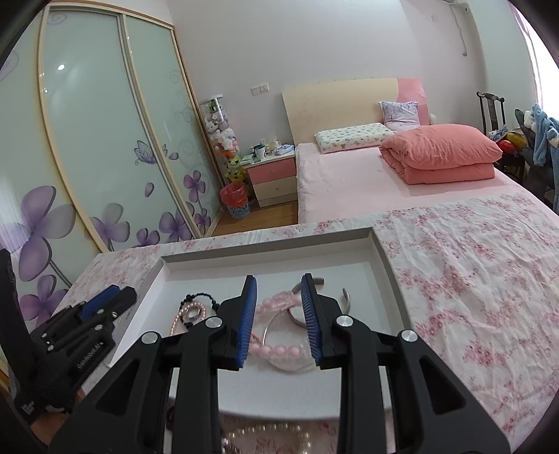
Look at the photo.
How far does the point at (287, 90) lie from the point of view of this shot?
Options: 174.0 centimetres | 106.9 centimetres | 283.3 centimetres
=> 174.0 centimetres
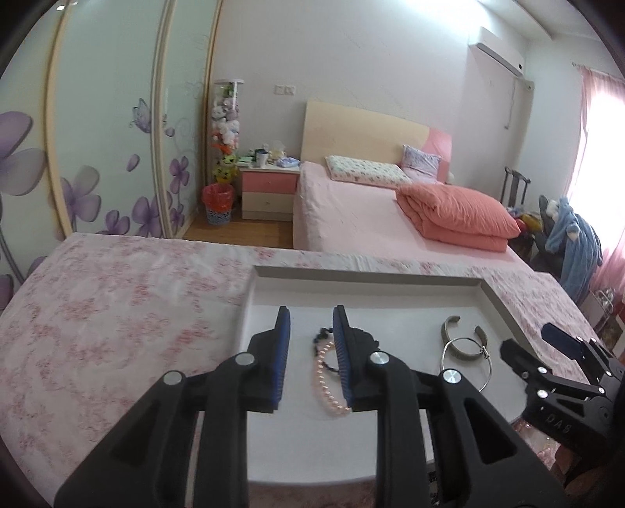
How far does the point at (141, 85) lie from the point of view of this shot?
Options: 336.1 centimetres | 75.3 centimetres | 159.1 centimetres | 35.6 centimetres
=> 75.3 centimetres
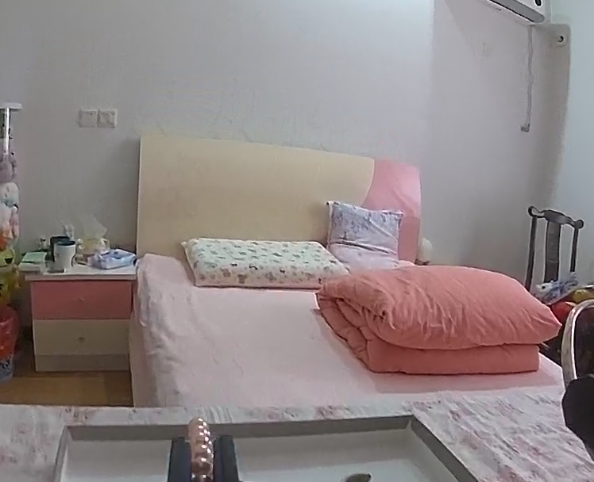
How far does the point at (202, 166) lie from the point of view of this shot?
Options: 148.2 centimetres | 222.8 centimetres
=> 222.8 centimetres
